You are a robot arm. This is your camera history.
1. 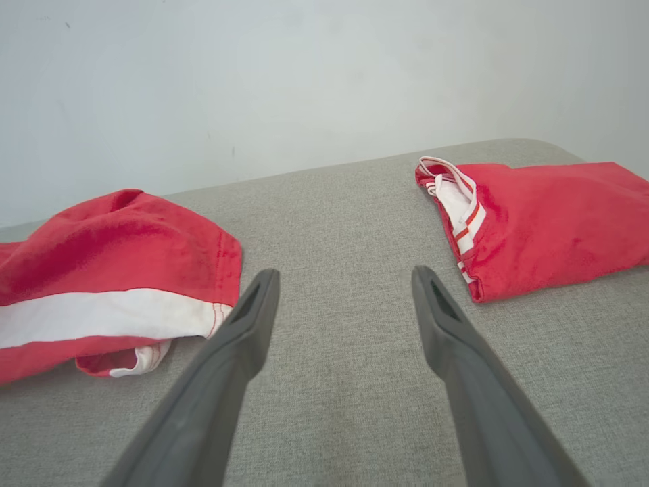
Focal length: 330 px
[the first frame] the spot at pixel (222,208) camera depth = 40.6 cm.
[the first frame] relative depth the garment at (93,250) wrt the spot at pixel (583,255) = 5.1 cm.
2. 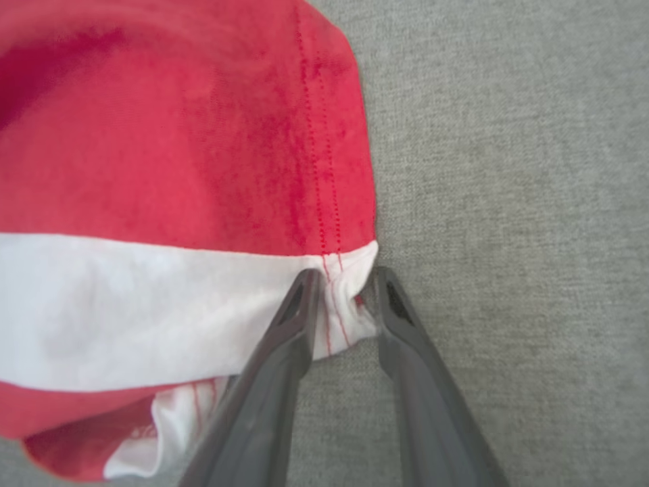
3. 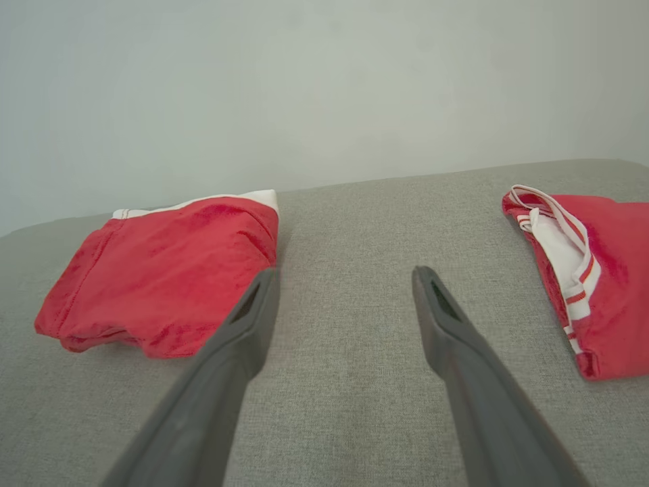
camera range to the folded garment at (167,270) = 27.1 cm.
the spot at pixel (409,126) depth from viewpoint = 57.6 cm.
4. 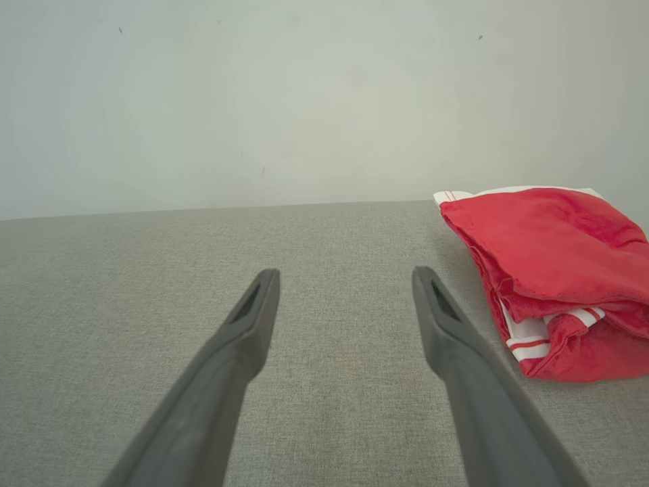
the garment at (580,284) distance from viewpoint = 18.4 cm.
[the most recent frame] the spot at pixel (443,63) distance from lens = 53.8 cm.
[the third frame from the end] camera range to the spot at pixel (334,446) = 8.8 cm.
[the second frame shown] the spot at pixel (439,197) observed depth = 9.6 cm.
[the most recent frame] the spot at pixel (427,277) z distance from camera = 10.5 cm.
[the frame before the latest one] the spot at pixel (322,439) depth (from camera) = 18.1 cm.
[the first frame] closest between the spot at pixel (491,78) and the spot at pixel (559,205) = The spot at pixel (559,205).
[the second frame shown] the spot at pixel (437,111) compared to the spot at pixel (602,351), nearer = The spot at pixel (602,351).
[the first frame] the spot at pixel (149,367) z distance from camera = 21.5 cm.
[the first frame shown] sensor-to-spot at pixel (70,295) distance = 24.1 cm.
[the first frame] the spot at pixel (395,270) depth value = 25.2 cm.
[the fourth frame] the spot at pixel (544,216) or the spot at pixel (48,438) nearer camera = The spot at pixel (48,438).
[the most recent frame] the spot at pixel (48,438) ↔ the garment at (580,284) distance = 35.0 cm.
